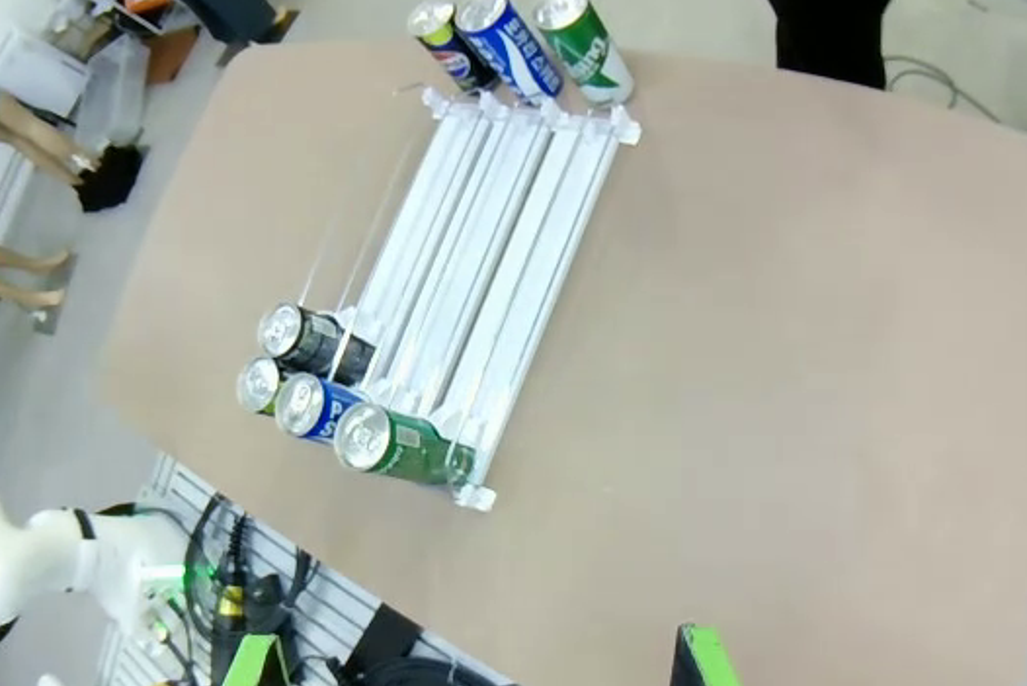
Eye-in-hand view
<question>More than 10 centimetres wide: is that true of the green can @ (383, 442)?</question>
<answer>Nope.</answer>
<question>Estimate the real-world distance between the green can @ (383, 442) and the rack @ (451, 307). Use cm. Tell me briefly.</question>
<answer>~20 centimetres</answer>
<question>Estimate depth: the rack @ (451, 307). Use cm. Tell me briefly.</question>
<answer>Somewhere near 67 centimetres.</answer>
